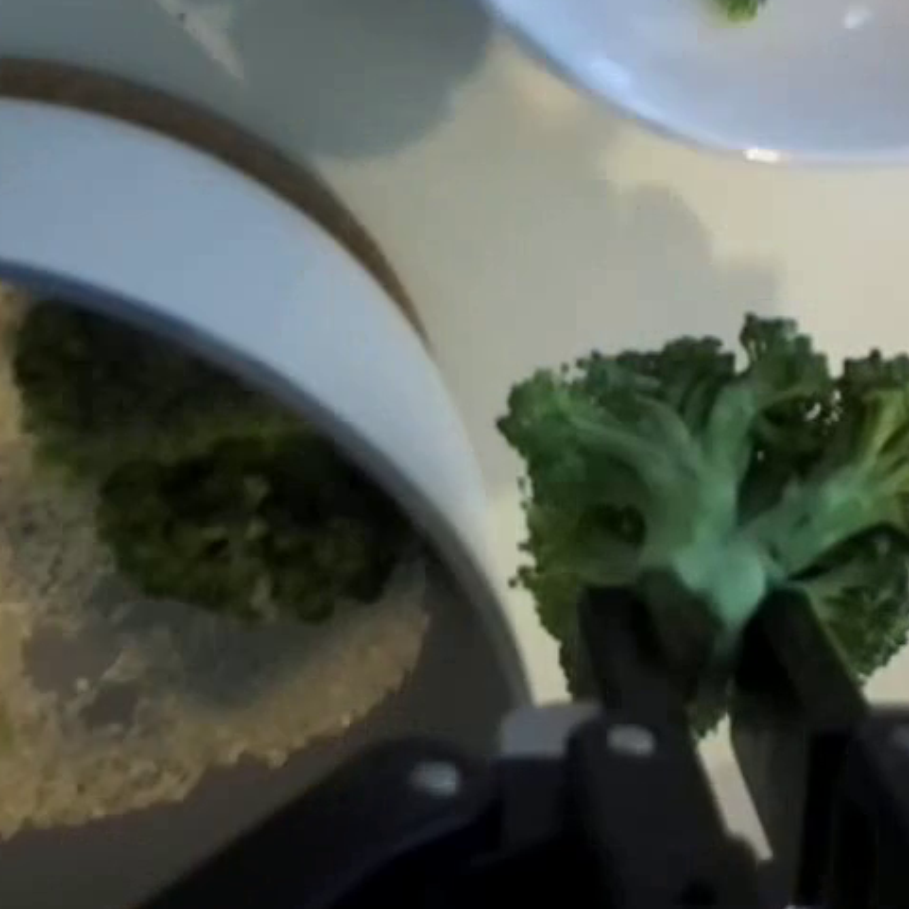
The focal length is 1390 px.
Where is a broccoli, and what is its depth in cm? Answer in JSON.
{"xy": [252, 530], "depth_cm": 28.7}
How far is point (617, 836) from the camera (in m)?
0.106
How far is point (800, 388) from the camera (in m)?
0.177
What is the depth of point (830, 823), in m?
0.134
